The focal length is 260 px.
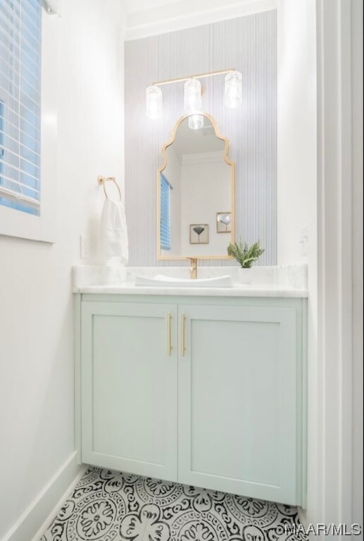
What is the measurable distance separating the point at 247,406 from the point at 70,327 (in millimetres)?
878

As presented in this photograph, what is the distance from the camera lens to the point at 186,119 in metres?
1.77

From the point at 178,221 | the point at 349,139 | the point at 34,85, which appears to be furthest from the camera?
the point at 178,221

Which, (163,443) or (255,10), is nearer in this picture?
(163,443)

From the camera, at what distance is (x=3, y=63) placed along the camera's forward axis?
90 centimetres

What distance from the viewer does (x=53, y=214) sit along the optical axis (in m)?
1.14

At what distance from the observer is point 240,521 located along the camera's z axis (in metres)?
1.07

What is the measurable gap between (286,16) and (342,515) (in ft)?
7.51

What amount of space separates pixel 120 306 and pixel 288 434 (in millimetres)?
872

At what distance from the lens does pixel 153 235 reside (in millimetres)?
1852

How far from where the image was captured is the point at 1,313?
90 cm

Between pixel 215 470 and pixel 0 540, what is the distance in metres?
0.79

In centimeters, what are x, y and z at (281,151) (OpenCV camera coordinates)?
(60, -72, 160)

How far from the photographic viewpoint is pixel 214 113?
1755mm

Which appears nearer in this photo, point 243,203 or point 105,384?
point 105,384

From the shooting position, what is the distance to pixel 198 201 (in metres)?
1.75

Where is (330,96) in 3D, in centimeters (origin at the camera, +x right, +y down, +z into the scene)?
(49, -57, 86)

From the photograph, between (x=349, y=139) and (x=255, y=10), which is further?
(x=255, y=10)

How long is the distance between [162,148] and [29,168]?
1.01 meters

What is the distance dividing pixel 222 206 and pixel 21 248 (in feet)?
3.91

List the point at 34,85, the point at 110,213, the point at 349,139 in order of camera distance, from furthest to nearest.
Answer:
the point at 110,213, the point at 34,85, the point at 349,139

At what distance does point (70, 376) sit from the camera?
4.12ft

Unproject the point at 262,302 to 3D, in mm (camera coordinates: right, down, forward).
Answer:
(325, 130, 1062)
